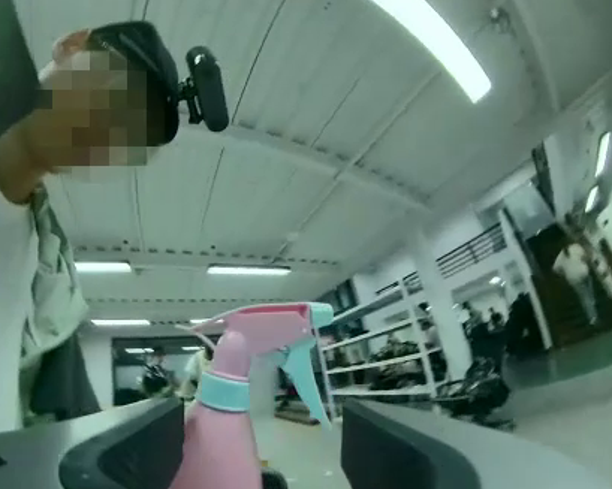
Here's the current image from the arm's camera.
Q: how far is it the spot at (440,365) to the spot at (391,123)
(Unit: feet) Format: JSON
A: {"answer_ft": 8.6}
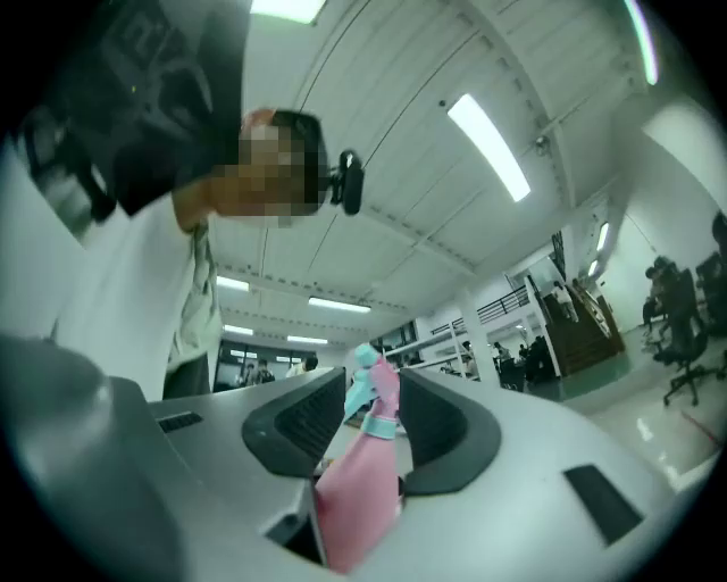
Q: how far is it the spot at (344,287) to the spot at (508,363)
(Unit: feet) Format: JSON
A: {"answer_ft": 9.3}
